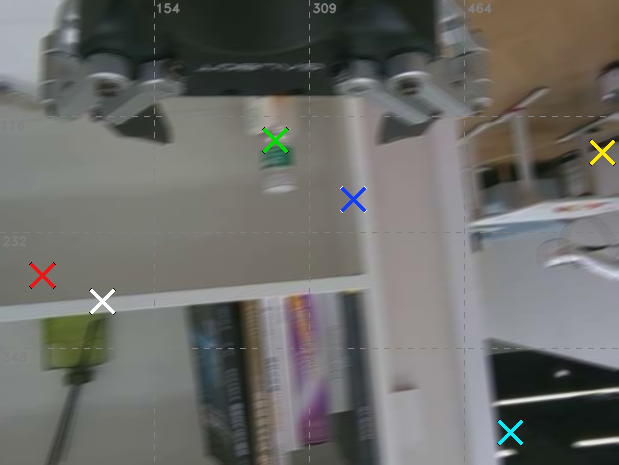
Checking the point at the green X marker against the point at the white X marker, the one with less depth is the point at the white X marker.
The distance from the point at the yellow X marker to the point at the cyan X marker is four hundred three centimetres.
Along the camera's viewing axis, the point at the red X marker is seventy-six centimetres out.
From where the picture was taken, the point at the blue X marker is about sixty-one centimetres away.
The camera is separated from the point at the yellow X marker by four hundred thirty-seven centimetres.
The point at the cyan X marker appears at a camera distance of six hundred twenty-nine centimetres.
